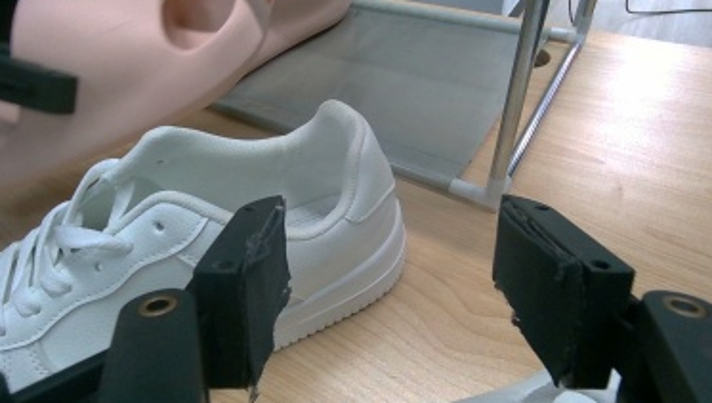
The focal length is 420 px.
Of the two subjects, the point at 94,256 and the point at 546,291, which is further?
the point at 94,256

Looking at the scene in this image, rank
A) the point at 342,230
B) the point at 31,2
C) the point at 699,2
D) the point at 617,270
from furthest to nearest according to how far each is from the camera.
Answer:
the point at 699,2 → the point at 31,2 → the point at 342,230 → the point at 617,270

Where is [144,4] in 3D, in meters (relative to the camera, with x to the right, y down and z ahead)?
(-0.124, -0.116, 0.242)

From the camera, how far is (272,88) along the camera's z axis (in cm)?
40.6

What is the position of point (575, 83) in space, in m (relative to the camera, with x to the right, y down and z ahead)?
(0.200, -0.108, 0.375)

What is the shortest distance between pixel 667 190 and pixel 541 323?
0.265 meters

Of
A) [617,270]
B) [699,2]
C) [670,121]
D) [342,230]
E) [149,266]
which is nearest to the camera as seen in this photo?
[617,270]

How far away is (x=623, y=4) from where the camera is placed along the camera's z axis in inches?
73.04

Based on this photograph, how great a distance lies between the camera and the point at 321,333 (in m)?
0.229

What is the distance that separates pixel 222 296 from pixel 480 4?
1.868m

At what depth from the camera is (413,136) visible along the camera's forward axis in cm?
33.6

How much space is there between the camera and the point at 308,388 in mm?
209

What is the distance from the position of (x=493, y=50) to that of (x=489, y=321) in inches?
11.81

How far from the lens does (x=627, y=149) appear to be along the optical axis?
0.309m

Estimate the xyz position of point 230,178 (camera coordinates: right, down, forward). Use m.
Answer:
(-0.067, -0.012, 0.222)

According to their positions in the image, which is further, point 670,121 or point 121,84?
point 670,121

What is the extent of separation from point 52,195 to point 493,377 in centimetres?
34.6

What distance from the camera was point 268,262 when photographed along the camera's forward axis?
0.269 feet

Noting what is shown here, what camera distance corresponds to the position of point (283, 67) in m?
0.433

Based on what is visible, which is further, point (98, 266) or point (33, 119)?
point (33, 119)

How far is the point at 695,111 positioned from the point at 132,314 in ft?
1.380

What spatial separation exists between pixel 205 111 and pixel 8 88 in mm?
184

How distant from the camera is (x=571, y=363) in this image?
0.075m
